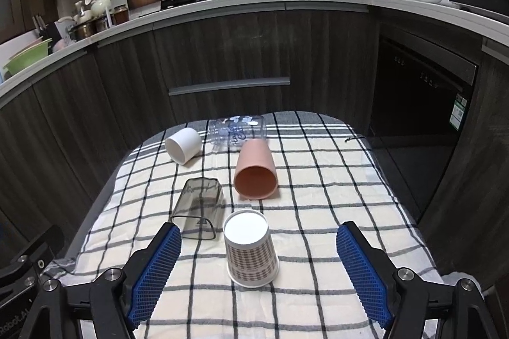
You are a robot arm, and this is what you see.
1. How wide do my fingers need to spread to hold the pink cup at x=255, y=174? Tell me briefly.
Something like 65 millimeters.
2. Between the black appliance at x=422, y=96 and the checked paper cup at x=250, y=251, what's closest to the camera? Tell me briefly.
The checked paper cup is closer.
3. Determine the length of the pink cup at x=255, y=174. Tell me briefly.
Best guess, 118 millimeters.
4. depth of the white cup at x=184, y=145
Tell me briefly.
It's about 494 millimeters away.
